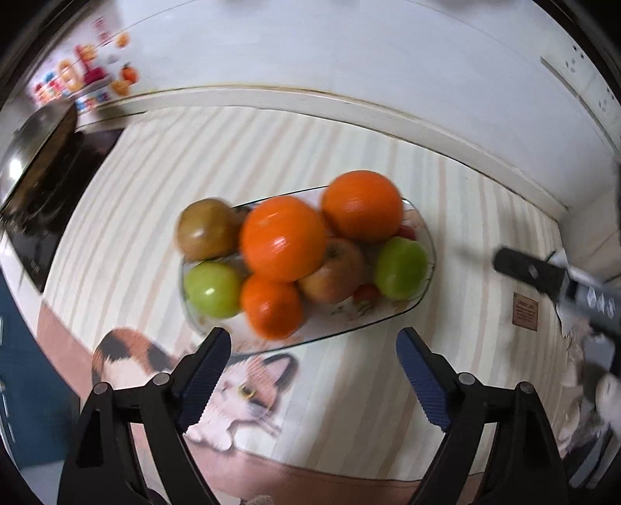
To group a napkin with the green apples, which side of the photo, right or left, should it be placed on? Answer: left
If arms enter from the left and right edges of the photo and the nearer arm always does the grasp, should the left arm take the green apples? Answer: yes
